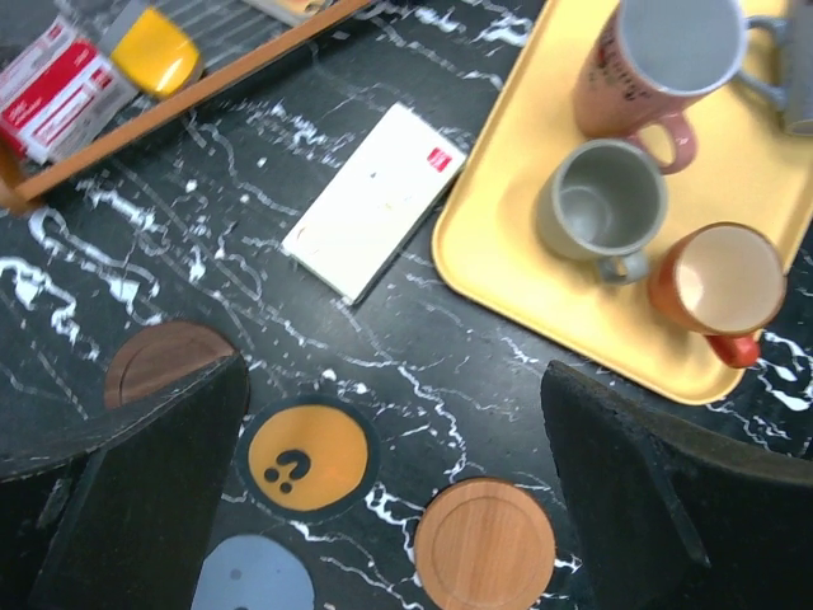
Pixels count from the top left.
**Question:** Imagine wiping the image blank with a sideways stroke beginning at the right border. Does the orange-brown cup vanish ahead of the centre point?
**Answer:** Yes.

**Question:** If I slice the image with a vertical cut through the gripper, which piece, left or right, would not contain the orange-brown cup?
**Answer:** Left.

